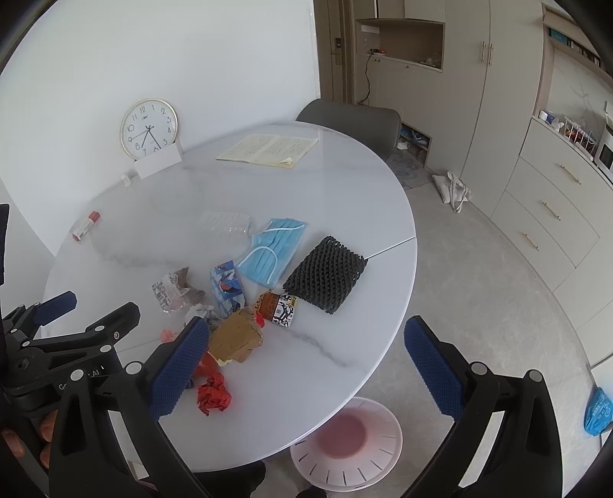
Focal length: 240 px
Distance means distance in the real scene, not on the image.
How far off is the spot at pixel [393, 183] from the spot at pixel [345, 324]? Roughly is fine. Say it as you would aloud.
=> four hundred twelve millimetres
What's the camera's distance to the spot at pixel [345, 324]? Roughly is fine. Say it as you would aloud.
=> three hundred sixty-four millimetres
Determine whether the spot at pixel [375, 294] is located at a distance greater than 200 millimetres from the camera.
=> yes
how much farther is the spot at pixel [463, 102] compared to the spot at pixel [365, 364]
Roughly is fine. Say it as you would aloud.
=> eight hundred fifty-two millimetres
